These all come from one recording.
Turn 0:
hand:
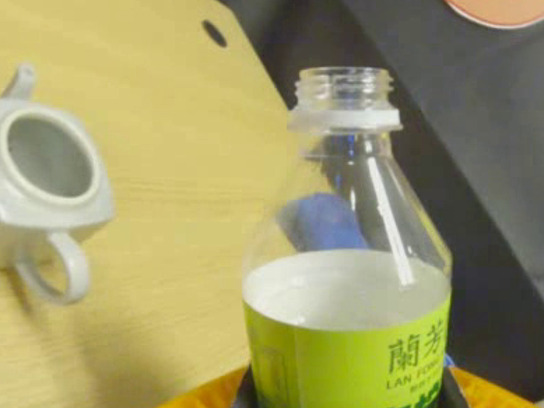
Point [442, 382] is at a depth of 12.3 centimetres.
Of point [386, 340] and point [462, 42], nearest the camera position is point [386, 340].
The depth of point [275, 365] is 11.5 centimetres.
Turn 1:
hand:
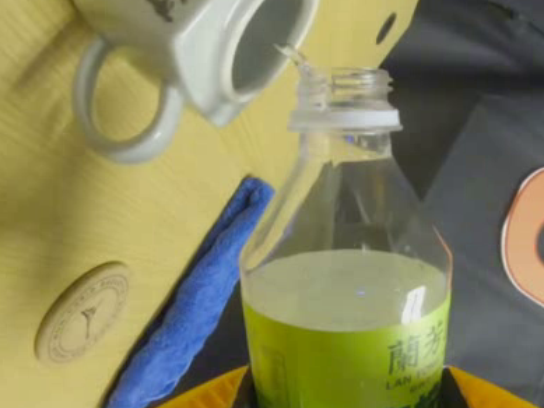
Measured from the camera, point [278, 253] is 11.5 centimetres away.
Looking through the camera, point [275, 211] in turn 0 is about 12.1 centimetres away.
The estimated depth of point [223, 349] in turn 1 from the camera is 62.6 centimetres.
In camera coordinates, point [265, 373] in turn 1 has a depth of 12.0 centimetres.
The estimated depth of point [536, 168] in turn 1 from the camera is 76.8 centimetres.
